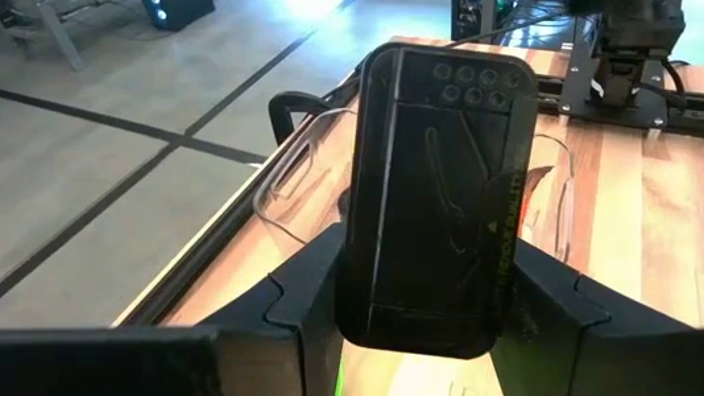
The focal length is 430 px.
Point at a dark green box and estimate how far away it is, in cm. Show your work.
Pixel: (435, 197)
Edges: (418, 352), (454, 49)
Size in the image = sqrt((454 - 418)^2 + (352 - 49)^2) = 305 px
True size: about 5.6 cm
Depth = focal length * true size / size in the image = 430 * 5.6 / 305 = 7.9 cm
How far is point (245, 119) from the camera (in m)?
2.27
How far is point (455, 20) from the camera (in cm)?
250.3
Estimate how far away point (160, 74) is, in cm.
277.9
